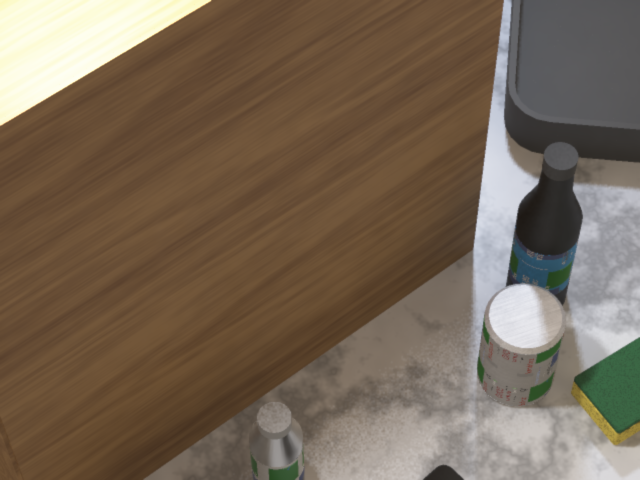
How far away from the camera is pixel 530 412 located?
160.9 cm

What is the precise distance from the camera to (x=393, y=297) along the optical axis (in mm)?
1661

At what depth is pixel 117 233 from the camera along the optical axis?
125.0 centimetres

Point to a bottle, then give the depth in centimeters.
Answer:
(548, 226), 153.8 centimeters

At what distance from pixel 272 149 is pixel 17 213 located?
23.9 cm

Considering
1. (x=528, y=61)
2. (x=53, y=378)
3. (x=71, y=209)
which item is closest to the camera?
(x=71, y=209)

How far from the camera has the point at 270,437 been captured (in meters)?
1.472

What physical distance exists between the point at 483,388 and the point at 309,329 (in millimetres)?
177

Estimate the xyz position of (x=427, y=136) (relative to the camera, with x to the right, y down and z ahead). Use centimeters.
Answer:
(9.3, -8.9, 146.9)

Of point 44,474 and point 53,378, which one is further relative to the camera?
point 44,474

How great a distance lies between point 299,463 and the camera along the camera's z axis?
152.0 cm

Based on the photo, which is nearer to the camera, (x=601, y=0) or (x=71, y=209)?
(x=71, y=209)

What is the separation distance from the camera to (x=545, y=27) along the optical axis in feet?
6.098

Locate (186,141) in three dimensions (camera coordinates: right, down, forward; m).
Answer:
(-0.096, -0.071, 1.225)

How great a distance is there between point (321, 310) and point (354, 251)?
2.94 inches

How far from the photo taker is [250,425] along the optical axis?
1.605 m

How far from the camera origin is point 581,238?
67.48 inches

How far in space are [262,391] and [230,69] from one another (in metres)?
0.492
